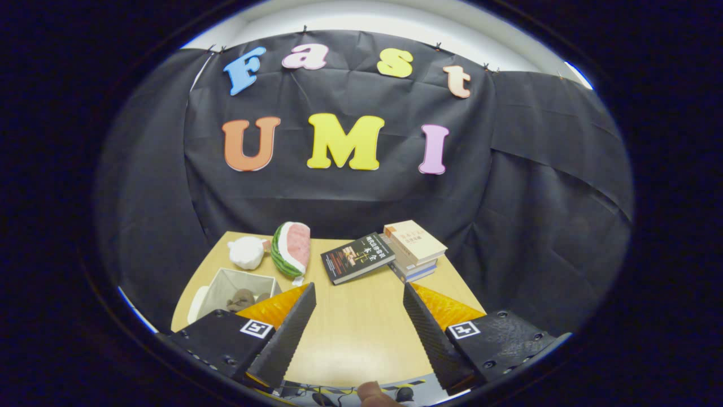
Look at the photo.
Q1. How far does the watermelon-slice plush at <292, 249> sit from the shoe at <242, 298>? A rough figure will do. Reply in plain English.
A1. The vector from the shoe at <242, 298> to the watermelon-slice plush at <292, 249> has a length of 293 millimetres.

Q2. depth from camera for the dark book at <357, 257>
A rough figure will do. Reply in plain English.
A2. In camera coordinates, the dark book at <357, 257> has a depth of 660 millimetres.

Q3. From the camera's point of view, how much farther is the watermelon-slice plush at <292, 249> than the shoe at <242, 298>? A rough figure will do. Reply in plain English.
A3. In this image, the watermelon-slice plush at <292, 249> is behind the shoe at <242, 298> by roughly 231 millimetres.

Q4. How far off is the white plush toy at <247, 252> from whoever took this picture? A rough figure will do. Reply in plain English.
A4. Along the camera's viewing axis, the white plush toy at <247, 252> is 566 millimetres out.

